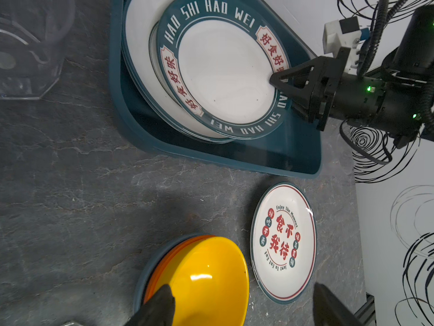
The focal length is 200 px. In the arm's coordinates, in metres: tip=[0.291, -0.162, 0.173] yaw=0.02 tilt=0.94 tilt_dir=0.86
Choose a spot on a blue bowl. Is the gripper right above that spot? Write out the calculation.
Blue bowl: at (138, 285)
Where the gripper would land: (137, 252)
Offset right in the picture ≈ -0.006 m
Offset up in the picture ≈ -0.024 m
Picture right, in the arm's axes = (cos(yaw), sin(yaw)) = (cos(0.02), sin(0.02)) = (1.000, 0.020)
Picture up, in the arm's axes = (-sin(yaw), cos(yaw)) = (-0.020, 1.000)
Move = offset right * picture right + offset up * picture up = -0.006 * (1.000, 0.020) + (-0.024) * (-0.020, 1.000) = (-0.006, -0.024) m
New position = tip + move = (0.291, -0.162) + (-0.006, -0.024) = (0.285, -0.186) m
Length of the move = sqrt((-0.006)^2 + (-0.024)^2) = 0.025 m
Lined up (within 0.02 m)? 0.025 >= 0.02, so no
